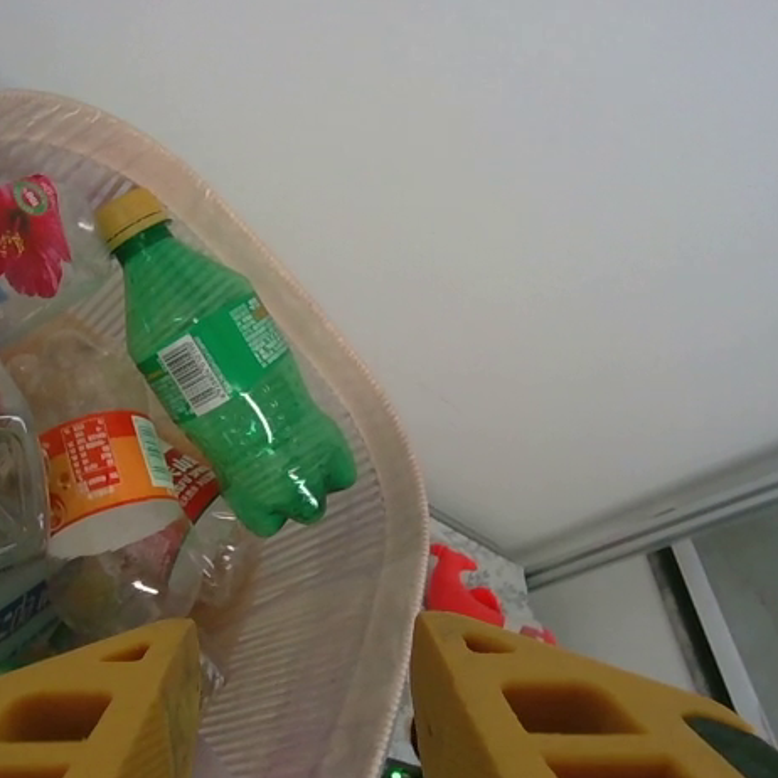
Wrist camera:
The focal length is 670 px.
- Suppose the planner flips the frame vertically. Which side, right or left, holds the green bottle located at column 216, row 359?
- left
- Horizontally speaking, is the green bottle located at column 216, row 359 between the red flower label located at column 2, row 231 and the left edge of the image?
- no
